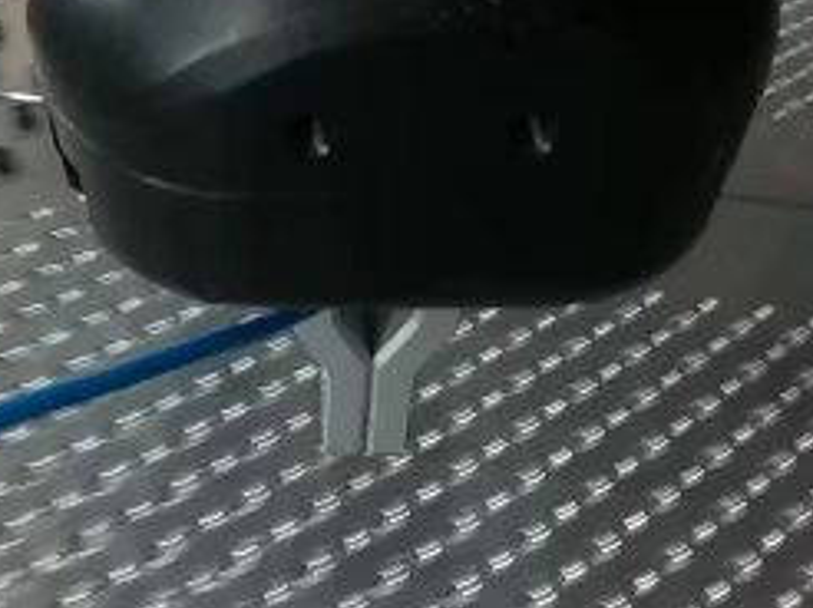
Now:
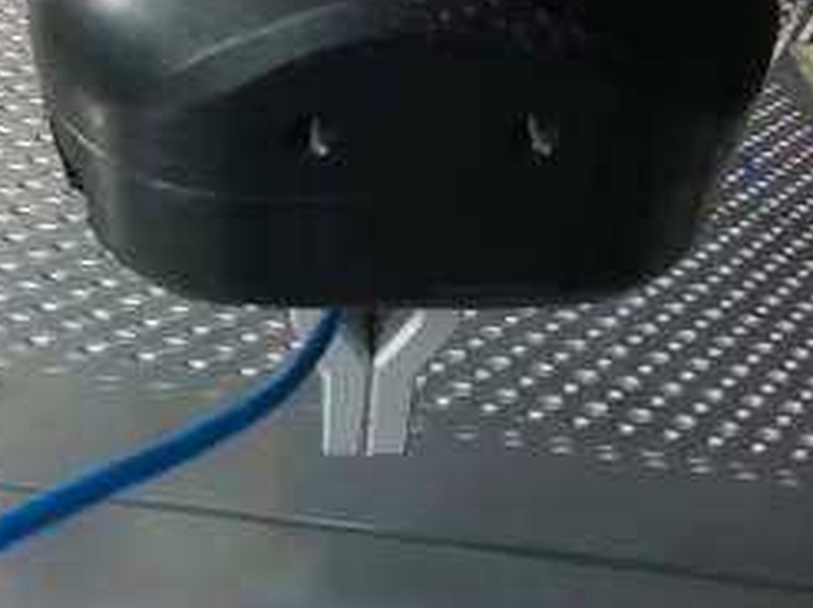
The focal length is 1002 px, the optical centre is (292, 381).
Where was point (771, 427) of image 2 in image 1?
out of view
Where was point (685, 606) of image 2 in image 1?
out of view
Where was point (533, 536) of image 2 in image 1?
out of view
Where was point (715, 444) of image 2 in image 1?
out of view
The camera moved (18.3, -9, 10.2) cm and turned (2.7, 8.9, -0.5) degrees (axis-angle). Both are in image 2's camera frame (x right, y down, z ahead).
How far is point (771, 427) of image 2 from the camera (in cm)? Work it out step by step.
In image 1: out of view, so can't triangulate
Depth by eye ≈ 43.6 cm
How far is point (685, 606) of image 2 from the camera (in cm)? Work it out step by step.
In image 1: out of view, so can't triangulate
Depth by eye ≈ 35.3 cm
